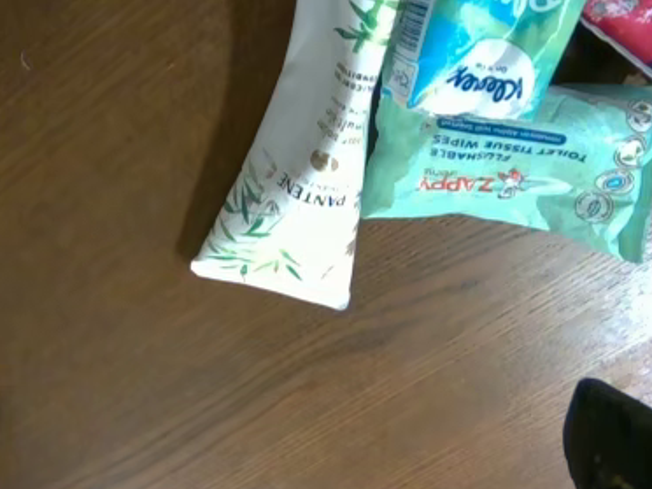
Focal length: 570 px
Query: With the photo rotated by two full turns, is the white tube at column 305, row 118 to the right or left of the green wipes pack at column 516, row 177?
Result: Left.
Query: Looking through the wrist camera, on which side of the gripper would you find the green wipes pack at column 516, row 177: right or left?
Result: Right.
